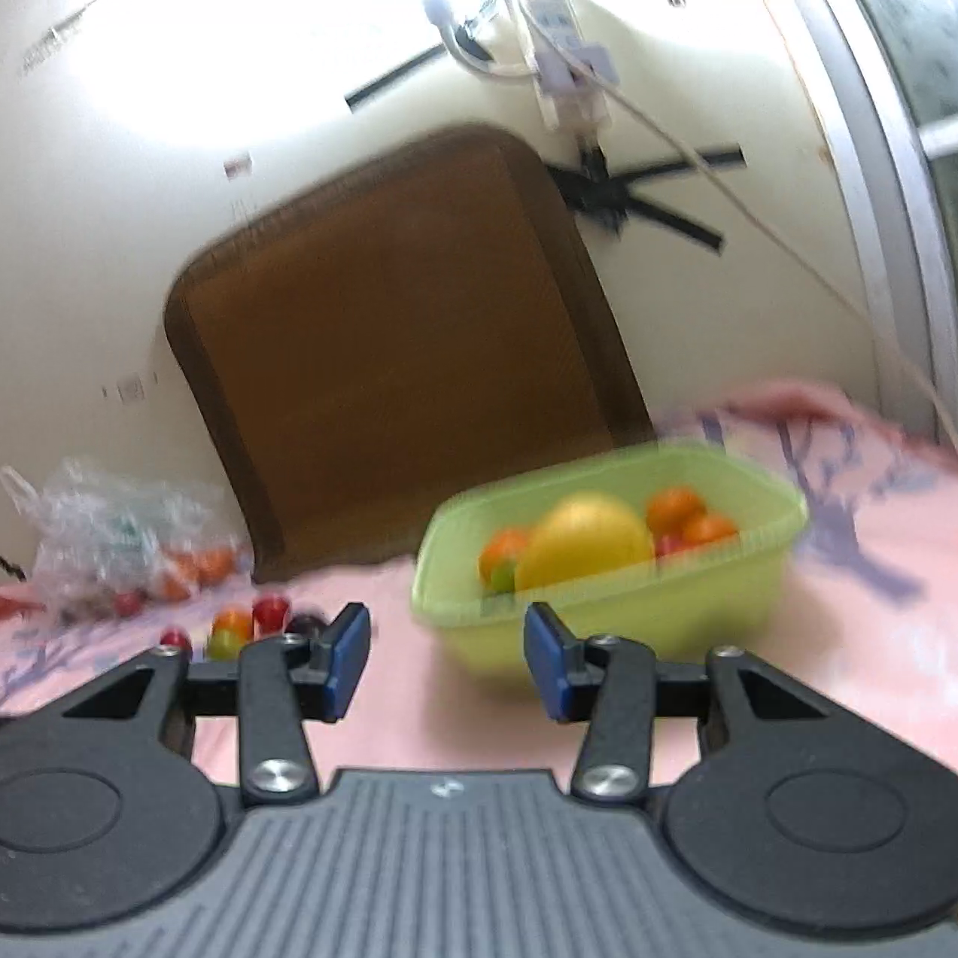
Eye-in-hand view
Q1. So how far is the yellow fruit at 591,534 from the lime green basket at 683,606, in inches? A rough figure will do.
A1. Close to 2 in.

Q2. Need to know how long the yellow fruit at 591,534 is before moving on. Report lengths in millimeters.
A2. Around 54 mm long.

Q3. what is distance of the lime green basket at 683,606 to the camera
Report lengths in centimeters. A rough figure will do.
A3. 20 cm from the camera.

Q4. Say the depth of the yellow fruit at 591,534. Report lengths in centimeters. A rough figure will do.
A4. Roughly 23 cm from the viewpoint.

